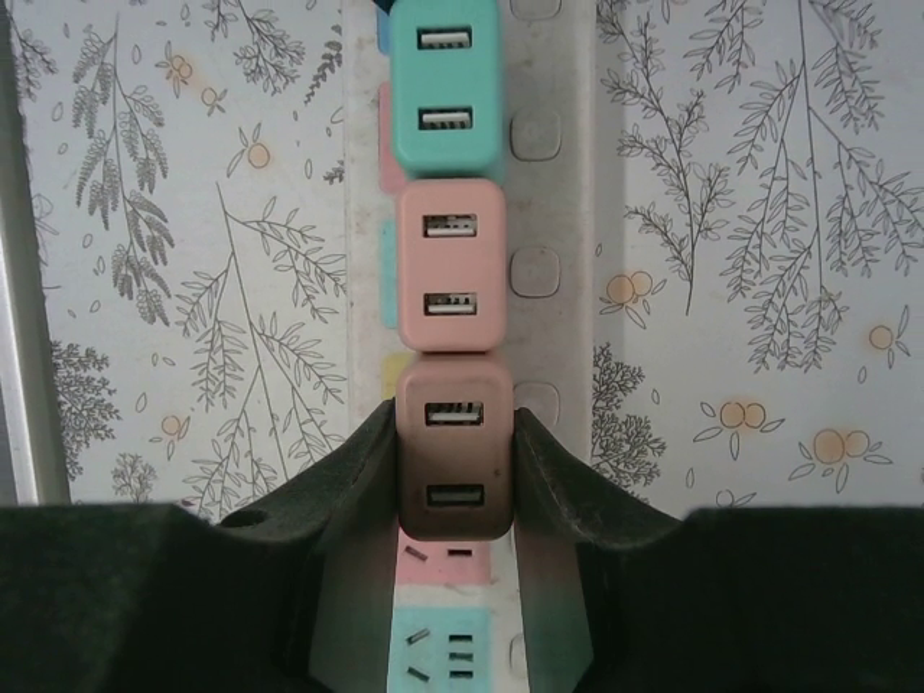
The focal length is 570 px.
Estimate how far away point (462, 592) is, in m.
0.18
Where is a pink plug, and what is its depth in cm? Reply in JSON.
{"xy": [451, 267], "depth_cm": 12.9}
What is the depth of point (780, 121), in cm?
19.7
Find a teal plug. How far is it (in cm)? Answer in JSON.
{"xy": [448, 80], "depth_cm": 12.8}
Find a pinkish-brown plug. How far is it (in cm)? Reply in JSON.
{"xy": [454, 465], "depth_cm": 12.6}
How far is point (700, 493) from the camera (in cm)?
20.9
